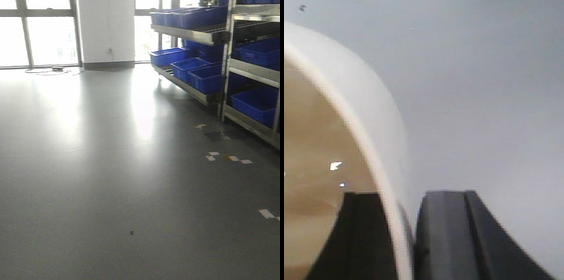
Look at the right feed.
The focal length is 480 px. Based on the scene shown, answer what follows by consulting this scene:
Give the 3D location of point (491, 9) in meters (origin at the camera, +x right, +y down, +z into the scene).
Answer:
(0.197, -0.377, 1.365)

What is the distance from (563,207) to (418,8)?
678 millimetres

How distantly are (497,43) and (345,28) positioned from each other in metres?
0.435

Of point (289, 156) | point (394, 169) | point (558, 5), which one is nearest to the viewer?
point (394, 169)

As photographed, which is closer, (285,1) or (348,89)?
(348,89)

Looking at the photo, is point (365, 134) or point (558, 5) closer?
point (365, 134)

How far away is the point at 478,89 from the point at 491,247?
1.179 m

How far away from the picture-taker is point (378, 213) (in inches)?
4.05

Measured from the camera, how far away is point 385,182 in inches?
3.95

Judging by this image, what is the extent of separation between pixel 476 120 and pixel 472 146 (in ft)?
0.240

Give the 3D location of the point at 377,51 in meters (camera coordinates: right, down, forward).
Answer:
(-0.131, -0.245, 1.307)

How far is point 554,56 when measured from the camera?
4.167 feet

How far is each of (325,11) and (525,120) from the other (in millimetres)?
656

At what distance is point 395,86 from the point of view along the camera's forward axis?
1.242 m

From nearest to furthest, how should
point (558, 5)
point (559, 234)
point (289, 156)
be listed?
point (289, 156) → point (559, 234) → point (558, 5)

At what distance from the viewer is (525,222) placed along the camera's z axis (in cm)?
110.1

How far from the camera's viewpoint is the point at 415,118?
1218 mm

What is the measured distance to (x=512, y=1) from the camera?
4.505 feet

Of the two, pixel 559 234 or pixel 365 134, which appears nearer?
pixel 365 134

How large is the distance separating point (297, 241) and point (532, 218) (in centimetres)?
97.2

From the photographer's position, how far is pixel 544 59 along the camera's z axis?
4.150ft

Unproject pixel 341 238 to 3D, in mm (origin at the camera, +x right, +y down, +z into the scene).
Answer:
(-16, 19, 94)

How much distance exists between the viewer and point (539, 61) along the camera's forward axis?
1269 mm
